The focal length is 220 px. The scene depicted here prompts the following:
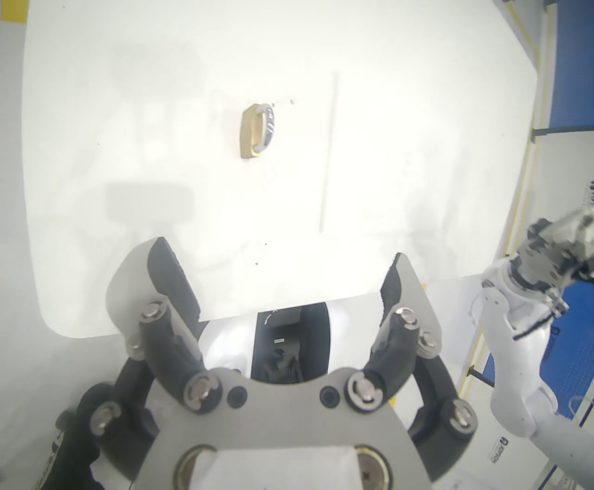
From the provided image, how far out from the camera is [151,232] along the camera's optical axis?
0.681 ft

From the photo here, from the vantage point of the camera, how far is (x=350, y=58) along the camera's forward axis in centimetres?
26.1

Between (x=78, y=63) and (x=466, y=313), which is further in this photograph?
(x=466, y=313)

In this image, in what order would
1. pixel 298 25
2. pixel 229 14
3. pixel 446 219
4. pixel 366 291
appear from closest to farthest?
pixel 229 14, pixel 298 25, pixel 366 291, pixel 446 219

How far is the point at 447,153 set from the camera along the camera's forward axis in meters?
0.40

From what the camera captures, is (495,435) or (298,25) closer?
(298,25)

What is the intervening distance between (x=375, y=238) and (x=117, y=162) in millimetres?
348

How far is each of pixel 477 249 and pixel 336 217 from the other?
0.53 meters

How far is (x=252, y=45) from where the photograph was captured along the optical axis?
0.682 feet

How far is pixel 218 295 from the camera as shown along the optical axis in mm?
259

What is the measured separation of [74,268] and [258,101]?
0.23 metres

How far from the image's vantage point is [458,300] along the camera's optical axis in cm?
213.0

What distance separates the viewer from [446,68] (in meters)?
0.35

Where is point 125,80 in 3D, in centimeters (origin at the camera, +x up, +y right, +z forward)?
(13.4, -13.4, 17.0)

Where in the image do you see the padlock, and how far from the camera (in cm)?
[257, 132], 19.0 cm

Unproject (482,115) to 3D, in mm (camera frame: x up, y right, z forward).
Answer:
(273, 412, 439)

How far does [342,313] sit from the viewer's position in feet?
2.93

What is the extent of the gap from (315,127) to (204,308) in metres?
0.25
